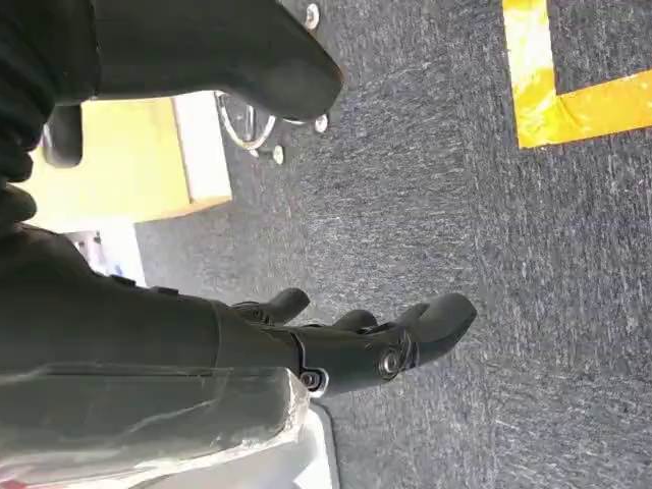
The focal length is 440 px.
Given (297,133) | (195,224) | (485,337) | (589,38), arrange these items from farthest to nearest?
(195,224) > (297,133) > (485,337) > (589,38)

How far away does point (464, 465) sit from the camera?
783mm

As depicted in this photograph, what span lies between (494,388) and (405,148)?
42.3cm

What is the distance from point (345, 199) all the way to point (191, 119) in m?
0.77

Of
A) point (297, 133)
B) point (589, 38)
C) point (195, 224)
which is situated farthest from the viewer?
point (195, 224)

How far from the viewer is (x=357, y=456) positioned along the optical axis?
1.07 meters

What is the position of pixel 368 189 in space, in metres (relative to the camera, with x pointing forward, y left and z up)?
(0.849, -0.082, 0.105)

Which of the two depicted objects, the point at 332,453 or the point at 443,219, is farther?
the point at 332,453

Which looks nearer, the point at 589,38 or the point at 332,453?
the point at 589,38

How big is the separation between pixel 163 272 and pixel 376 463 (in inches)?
60.32

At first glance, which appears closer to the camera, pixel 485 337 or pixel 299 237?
pixel 485 337

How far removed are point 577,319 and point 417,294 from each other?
0.950 ft

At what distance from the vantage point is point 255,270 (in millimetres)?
1339

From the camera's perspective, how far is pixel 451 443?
0.80 meters

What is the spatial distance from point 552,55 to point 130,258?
8.559 feet

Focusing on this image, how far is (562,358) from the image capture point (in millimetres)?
587

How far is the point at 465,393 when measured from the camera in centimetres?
74.8

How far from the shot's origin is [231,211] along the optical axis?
1382 mm

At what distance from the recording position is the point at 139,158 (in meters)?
1.48

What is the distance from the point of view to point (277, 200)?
1.14 m

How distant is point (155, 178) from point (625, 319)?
1387 millimetres

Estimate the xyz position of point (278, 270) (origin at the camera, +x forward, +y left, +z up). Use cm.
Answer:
(121.7, 12.8, -7.1)

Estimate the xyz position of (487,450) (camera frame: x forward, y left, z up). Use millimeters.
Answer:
(731, -275, -352)
